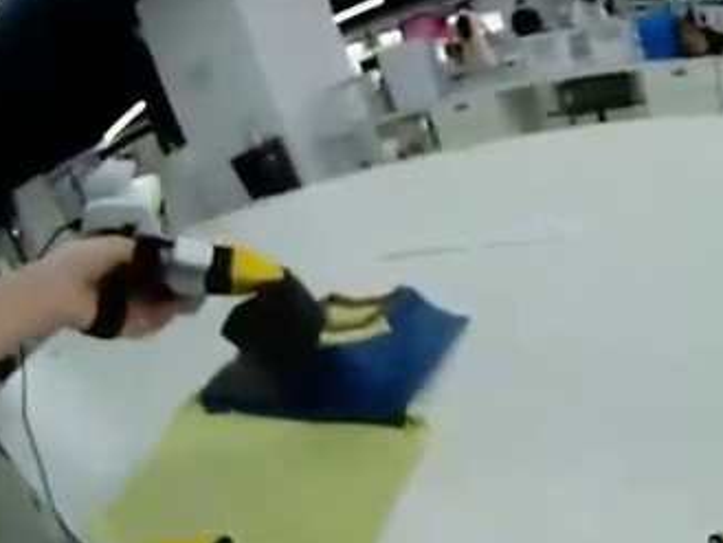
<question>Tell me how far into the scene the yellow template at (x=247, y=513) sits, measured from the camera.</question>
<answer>0.364 meters.</answer>
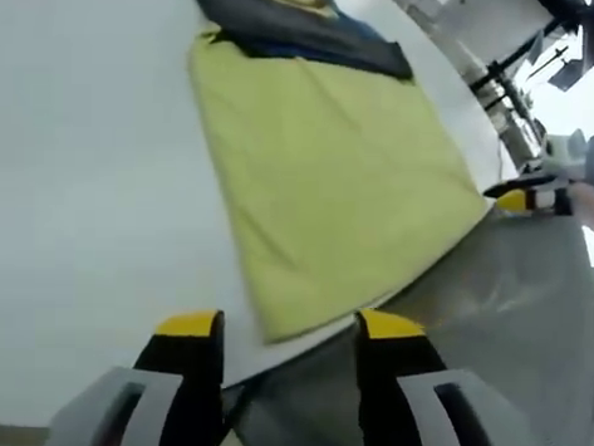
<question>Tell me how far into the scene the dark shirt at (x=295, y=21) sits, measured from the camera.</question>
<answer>0.255 meters.</answer>
